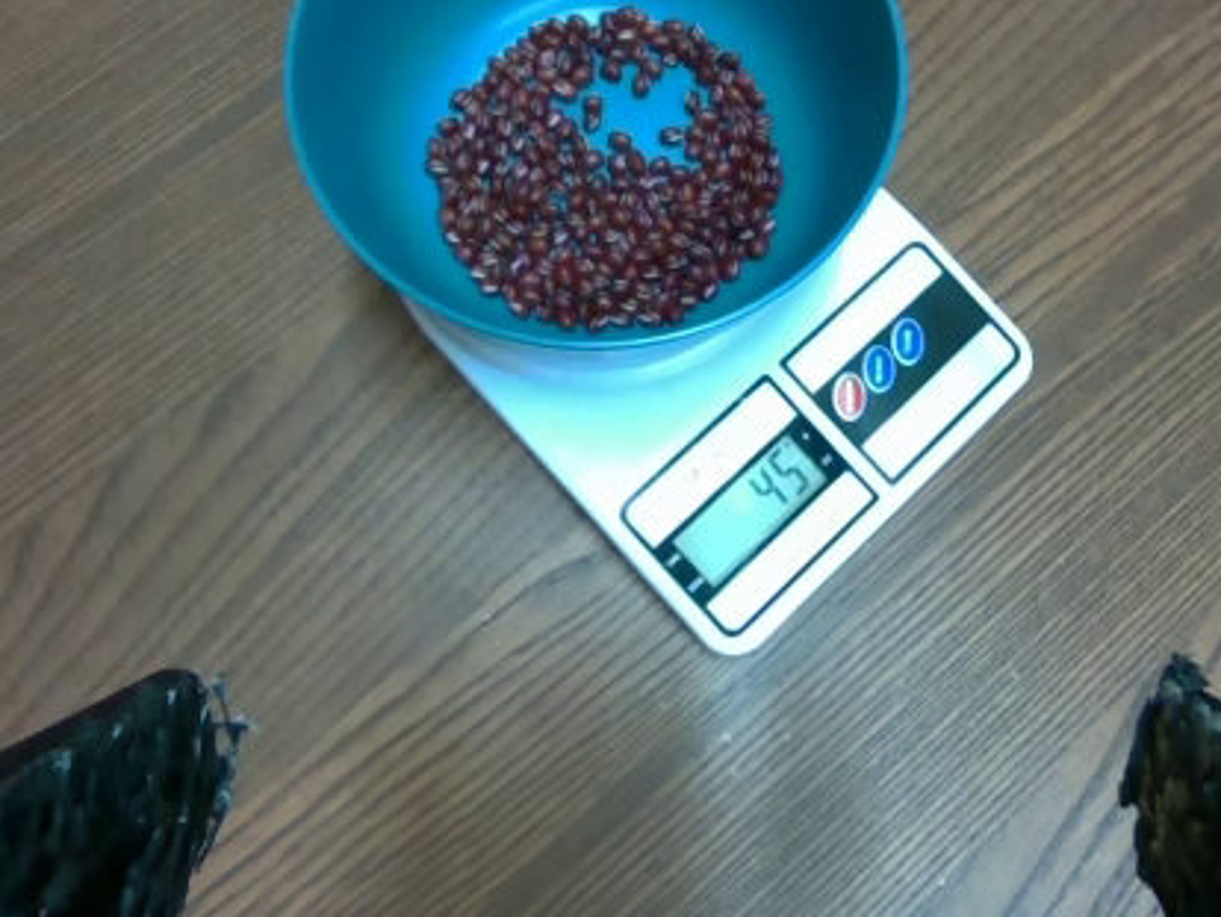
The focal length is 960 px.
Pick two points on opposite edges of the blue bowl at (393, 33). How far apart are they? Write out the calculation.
Real size ≈ 16.3 cm
Opposite edges: (287, 101), (903, 101)
Size in pixels = 903 − 287 = 616 px
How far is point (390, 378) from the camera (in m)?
0.33
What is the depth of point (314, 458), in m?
0.33
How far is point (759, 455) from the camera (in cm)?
31.2
